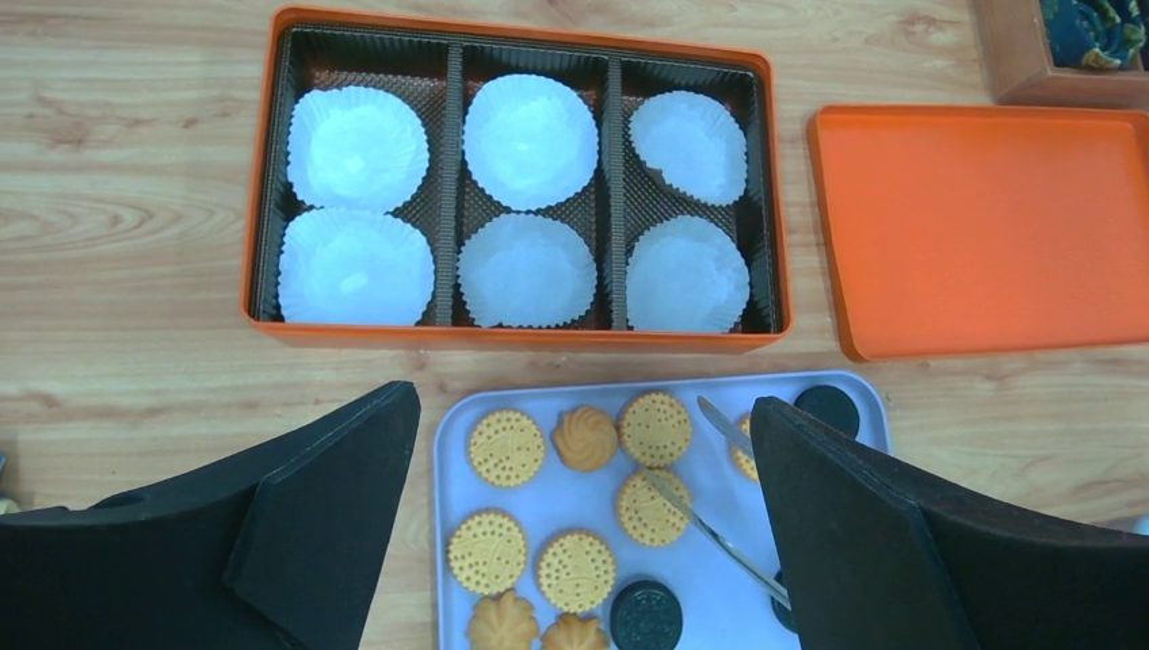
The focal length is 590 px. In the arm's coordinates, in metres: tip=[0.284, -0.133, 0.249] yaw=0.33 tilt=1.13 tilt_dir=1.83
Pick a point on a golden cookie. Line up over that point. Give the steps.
Golden cookie: pixel (504, 446)
Going straight down, the gripper lands at: (526, 447)
Offset right in the image ≈ -0.014 m
Offset up in the image ≈ 0.000 m
Image right, in the arm's axes = (cos(yaw), sin(yaw)) = (cos(0.33), sin(0.33)) = (0.946, 0.324)
Image up, in the arm's axes = (-sin(yaw), cos(yaw)) = (-0.324, 0.946)
Move = offset right × image right + offset up × image up = -0.014 × (0.946, 0.324) + 0.000 × (-0.324, 0.946) = (-0.013, -0.005) m
New position = tip + move = (0.284, -0.133) + (-0.013, -0.005) = (0.271, -0.138) m
Length of the move = √((-0.013)² + (-0.005)²) = 0.014 m
Lined up to begin with (within 0.02 m)? 0.014 < 0.02, so yes
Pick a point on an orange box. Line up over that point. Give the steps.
Orange box: pixel (428, 60)
Going straight down, the gripper lands at: (526, 447)
Offset right in the image ≈ -0.077 m
Offset up in the image ≈ 0.246 m
Image right, in the arm's axes = (cos(yaw), sin(yaw)) = (cos(0.33), sin(0.33)) = (0.946, 0.324)
Image up, in the arm's axes = (-sin(yaw), cos(yaw)) = (-0.324, 0.946)
Move = offset right × image right + offset up × image up = -0.077 × (0.946, 0.324) + 0.246 × (-0.324, 0.946) = (-0.153, 0.208) m
New position = tip + move = (0.284, -0.133) + (-0.153, 0.208) = (0.131, 0.075) m
Length of the move = √((-0.153)² + 0.208²) = 0.258 m
Lined up to begin with (within 0.02 m)? 0.258 ≥ 0.02, so no
